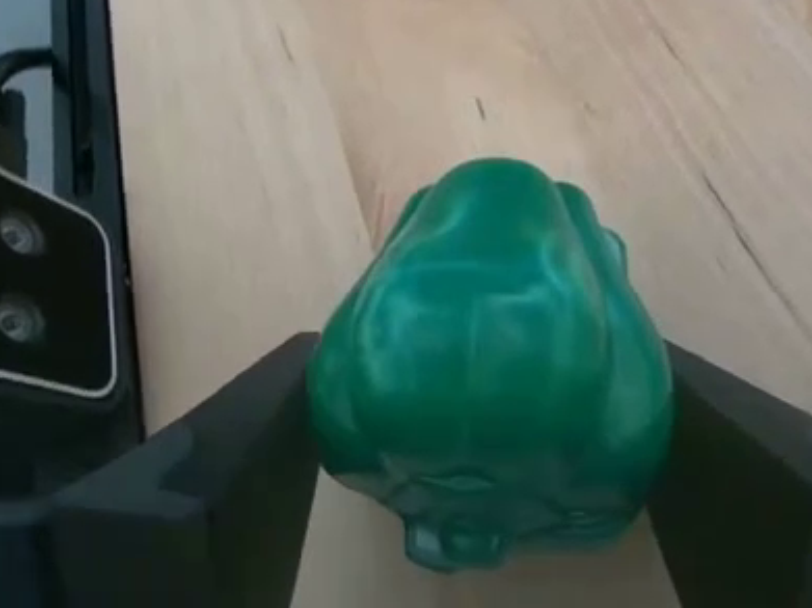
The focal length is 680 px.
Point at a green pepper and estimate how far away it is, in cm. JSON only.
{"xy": [491, 349], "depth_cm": 7.1}
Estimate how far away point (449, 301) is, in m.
0.073
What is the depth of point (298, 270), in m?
0.141
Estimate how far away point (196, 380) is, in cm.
13.9
